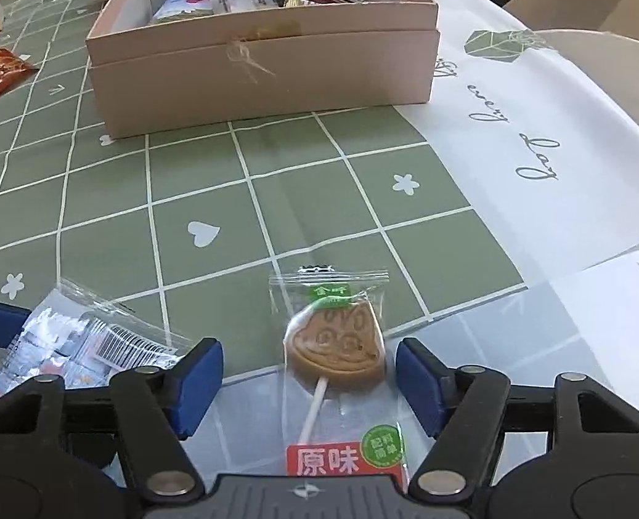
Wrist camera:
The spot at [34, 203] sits 21.6cm from the camera.
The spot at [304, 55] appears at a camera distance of 23.1cm.
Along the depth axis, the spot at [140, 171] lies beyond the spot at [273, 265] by 3.7cm.
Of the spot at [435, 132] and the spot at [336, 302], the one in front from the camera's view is the spot at [336, 302].
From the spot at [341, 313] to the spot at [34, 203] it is 17.9cm.
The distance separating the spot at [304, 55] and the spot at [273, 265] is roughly 11.9cm.
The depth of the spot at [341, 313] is 16.8cm.
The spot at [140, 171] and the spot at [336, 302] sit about 13.3cm from each other.
